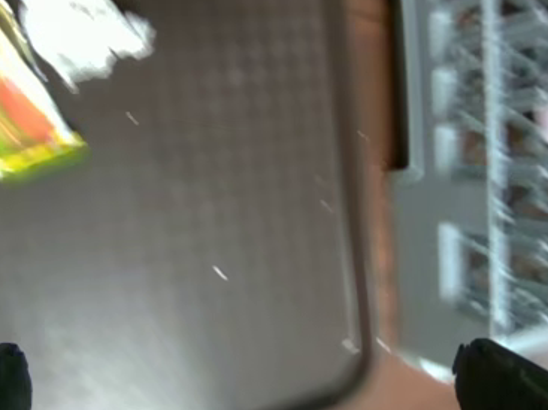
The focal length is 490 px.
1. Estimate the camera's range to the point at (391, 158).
40.4 cm
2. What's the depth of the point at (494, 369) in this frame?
8.7 cm
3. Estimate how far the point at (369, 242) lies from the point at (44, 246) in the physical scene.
24.6 cm
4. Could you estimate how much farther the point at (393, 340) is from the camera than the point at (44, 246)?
12.3 cm
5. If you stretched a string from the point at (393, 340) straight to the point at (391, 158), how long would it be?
15.5 cm
